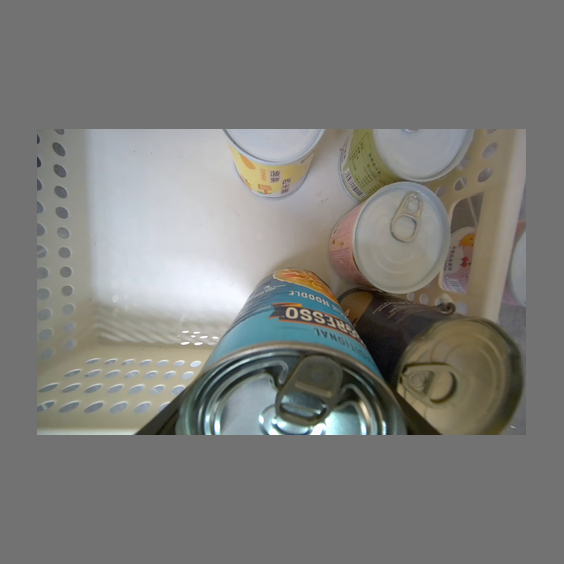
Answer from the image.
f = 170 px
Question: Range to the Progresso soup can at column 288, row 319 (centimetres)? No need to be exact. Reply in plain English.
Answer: Its depth is about 7 centimetres.

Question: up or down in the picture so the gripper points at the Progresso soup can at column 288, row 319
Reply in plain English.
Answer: The answer is up.

